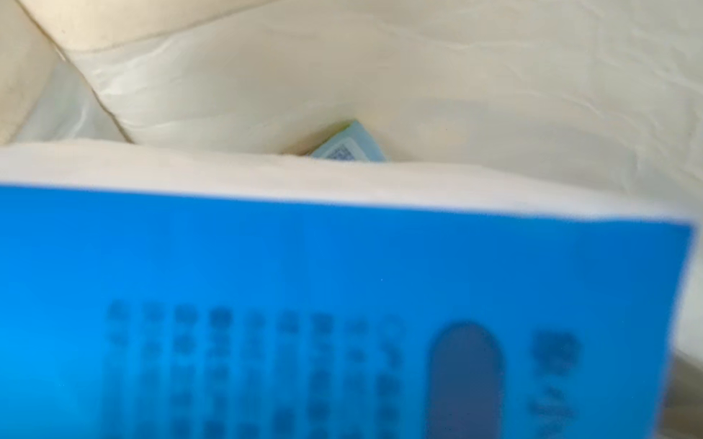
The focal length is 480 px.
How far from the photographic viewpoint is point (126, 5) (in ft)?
0.34

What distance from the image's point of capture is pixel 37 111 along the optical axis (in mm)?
107

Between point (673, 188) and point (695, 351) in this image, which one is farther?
point (695, 351)

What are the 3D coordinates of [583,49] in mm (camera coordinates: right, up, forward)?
(65, 47, 160)

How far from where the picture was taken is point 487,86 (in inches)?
7.05

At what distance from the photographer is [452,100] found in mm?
186

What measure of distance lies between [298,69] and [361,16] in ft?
0.08

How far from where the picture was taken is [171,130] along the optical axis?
15.6 centimetres

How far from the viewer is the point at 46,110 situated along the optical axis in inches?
4.36

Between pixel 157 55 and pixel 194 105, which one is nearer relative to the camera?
pixel 157 55

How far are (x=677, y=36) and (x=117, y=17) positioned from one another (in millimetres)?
146

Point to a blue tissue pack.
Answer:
[266,388]

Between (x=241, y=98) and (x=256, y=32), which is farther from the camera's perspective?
(x=241, y=98)

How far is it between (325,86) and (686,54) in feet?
0.32

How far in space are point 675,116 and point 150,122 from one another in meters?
0.16

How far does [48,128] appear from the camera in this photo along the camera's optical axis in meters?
0.12

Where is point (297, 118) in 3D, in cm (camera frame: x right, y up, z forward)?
(-2.1, 3.5, 17.6)

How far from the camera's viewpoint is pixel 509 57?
6.53 inches
